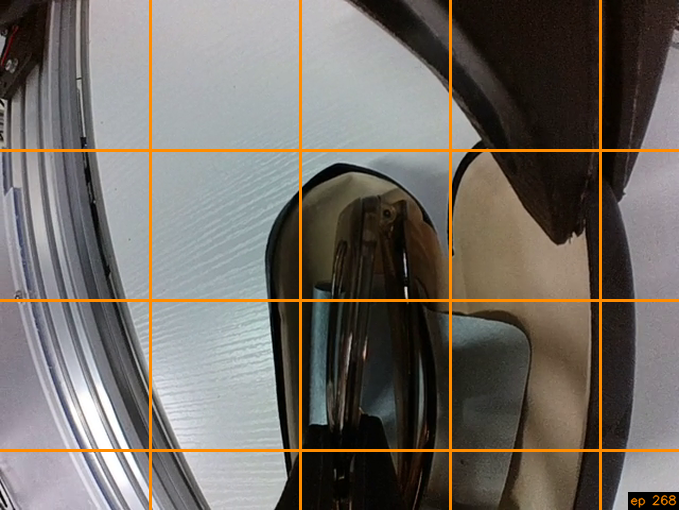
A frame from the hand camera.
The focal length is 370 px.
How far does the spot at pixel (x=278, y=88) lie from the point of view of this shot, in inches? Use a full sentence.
The spot at pixel (x=278, y=88) is at a depth of 5.9 in.
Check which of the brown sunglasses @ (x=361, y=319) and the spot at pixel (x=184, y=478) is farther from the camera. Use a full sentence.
Measured from the camera, the farther of the brown sunglasses @ (x=361, y=319) and the spot at pixel (x=184, y=478) is the spot at pixel (x=184, y=478).
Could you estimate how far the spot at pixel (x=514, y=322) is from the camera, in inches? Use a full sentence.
The distance between the lens and the spot at pixel (x=514, y=322) is 3.7 in.
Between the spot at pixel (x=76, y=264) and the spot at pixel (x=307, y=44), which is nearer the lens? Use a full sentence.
In this photo, of the spot at pixel (x=307, y=44) and the spot at pixel (x=76, y=264), the one closer to the camera is the spot at pixel (x=307, y=44).
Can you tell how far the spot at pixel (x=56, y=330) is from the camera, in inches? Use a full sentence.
In this image, the depth of the spot at pixel (x=56, y=330) is roughly 7.6 in.
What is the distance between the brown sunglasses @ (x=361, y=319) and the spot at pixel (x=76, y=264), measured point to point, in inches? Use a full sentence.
The distance from the brown sunglasses @ (x=361, y=319) to the spot at pixel (x=76, y=264) is 7.4 in.
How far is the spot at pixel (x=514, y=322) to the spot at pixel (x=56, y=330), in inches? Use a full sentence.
The estimated distance from the spot at pixel (x=56, y=330) to the spot at pixel (x=514, y=322) is 10.1 in.
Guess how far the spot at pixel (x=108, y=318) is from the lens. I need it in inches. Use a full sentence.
From where the picture was taken, the spot at pixel (x=108, y=318) is about 7.4 in away.
